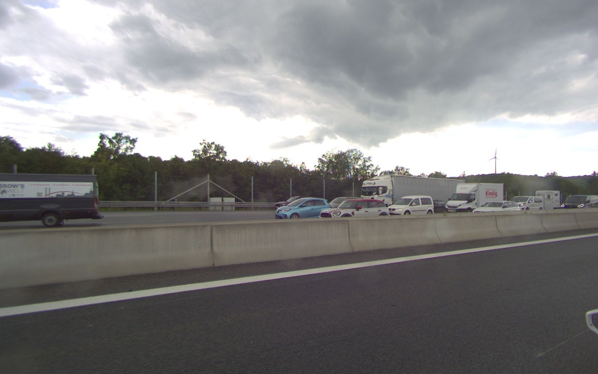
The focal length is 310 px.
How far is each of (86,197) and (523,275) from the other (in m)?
18.9

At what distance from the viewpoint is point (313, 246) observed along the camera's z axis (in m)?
7.24

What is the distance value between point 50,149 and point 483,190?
83.2 metres

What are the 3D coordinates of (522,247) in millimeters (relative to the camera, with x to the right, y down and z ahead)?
(6287, 1625, 8654)

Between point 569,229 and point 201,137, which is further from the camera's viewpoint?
point 201,137

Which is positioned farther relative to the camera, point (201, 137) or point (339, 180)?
point (339, 180)

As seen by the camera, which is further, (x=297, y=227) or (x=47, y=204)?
(x=47, y=204)

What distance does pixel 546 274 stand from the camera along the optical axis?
5590 millimetres

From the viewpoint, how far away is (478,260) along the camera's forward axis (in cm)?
673

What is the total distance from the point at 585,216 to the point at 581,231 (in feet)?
16.9

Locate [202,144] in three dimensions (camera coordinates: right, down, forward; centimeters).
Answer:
(-2104, -902, 6792)

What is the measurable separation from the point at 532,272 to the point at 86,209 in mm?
19068

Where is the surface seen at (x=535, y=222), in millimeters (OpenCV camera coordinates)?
(10071, 1450, 13086)

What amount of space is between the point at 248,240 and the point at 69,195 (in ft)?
47.7

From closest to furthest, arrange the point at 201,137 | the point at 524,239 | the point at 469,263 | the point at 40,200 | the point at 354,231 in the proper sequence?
the point at 469,263 → the point at 354,231 → the point at 524,239 → the point at 40,200 → the point at 201,137

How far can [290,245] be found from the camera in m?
7.03

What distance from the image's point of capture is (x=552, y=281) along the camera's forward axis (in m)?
5.20

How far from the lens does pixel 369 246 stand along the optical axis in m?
8.12

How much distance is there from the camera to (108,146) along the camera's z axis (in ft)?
210

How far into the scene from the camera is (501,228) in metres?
11.5

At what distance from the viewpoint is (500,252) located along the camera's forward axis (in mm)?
7868

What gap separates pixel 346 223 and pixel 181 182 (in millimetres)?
62328

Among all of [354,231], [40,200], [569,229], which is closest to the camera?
[354,231]
